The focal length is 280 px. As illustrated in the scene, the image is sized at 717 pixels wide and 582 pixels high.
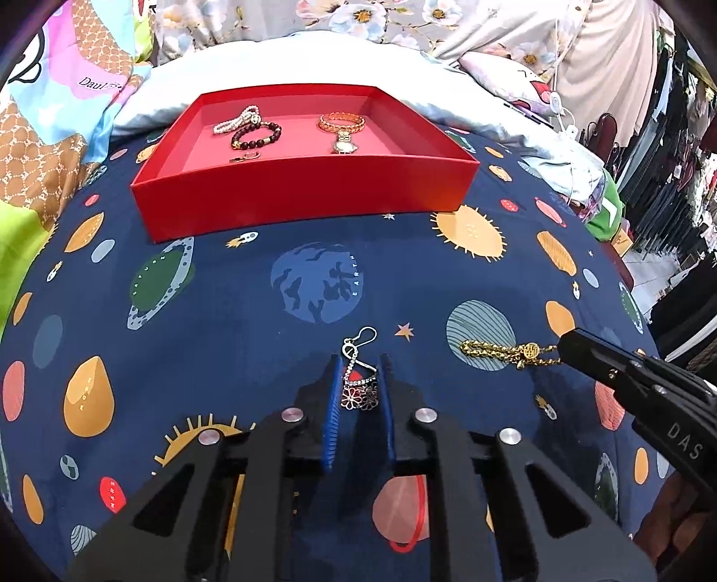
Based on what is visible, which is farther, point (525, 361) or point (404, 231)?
point (404, 231)

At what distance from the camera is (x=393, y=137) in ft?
0.95

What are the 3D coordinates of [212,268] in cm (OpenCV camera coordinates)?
(-8.8, -1.3, 14.9)

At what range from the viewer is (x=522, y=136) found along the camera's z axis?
418 millimetres

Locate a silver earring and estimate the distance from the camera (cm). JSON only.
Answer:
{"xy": [359, 393], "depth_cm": 12.3}

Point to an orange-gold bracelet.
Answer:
(341, 121)

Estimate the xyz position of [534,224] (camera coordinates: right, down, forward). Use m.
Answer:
(0.186, -0.070, 0.243)

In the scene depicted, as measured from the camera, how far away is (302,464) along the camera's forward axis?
6.3 centimetres

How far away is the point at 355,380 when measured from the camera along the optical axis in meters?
0.13

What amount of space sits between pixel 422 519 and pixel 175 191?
0.704 ft

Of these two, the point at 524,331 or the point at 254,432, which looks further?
the point at 524,331

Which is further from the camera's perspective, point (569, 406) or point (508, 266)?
point (508, 266)

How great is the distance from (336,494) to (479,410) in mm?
82

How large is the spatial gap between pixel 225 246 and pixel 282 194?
4.9 cm

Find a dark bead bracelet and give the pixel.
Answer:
(254, 137)

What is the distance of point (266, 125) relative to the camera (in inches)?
10.91

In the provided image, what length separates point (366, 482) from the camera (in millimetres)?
98

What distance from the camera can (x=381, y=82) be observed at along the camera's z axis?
1.291 feet

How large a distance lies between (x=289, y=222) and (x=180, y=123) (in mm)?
168

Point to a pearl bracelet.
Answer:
(232, 121)

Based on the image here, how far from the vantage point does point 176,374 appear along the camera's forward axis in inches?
4.32

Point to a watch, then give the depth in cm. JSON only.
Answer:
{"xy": [343, 143], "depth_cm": 25.1}

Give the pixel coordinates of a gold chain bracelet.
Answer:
(488,349)
